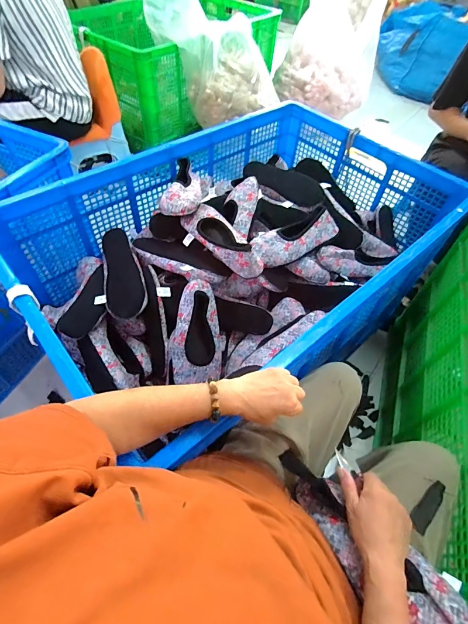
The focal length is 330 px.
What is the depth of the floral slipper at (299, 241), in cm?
83.1
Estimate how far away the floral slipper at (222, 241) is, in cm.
77.1
